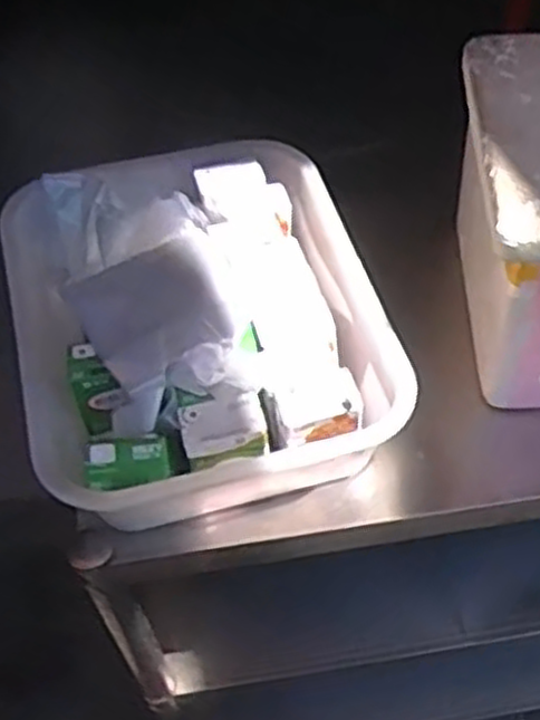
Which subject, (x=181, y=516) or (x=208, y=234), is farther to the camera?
(x=208, y=234)

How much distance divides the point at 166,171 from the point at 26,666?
0.978 m

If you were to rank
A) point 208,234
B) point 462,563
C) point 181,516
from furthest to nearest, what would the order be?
1. point 462,563
2. point 208,234
3. point 181,516

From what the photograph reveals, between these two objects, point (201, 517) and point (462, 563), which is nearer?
point (201, 517)

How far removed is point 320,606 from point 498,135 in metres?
0.610

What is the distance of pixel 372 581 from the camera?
105.0 centimetres

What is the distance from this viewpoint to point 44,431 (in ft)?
2.359

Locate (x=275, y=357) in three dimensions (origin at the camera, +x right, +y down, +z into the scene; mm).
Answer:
(6, -1, 745)

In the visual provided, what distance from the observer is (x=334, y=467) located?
0.780 m

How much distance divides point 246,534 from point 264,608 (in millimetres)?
315

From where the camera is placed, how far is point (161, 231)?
2.969 feet

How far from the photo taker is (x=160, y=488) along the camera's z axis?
679mm

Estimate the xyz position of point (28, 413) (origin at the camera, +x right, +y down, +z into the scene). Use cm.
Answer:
(-19.3, 4.5, 71.5)

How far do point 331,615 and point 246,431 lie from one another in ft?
1.490

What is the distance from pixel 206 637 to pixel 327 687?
323mm

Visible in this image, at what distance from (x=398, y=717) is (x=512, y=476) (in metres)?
0.627

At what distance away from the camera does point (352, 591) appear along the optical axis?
41.33 inches

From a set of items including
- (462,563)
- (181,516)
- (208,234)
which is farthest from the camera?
(462,563)

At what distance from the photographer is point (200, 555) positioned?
0.759m

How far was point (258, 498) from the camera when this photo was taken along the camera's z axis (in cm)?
76.5

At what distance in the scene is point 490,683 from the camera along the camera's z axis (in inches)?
51.51

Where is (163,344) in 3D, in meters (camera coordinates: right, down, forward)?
(-0.086, -0.011, 0.724)
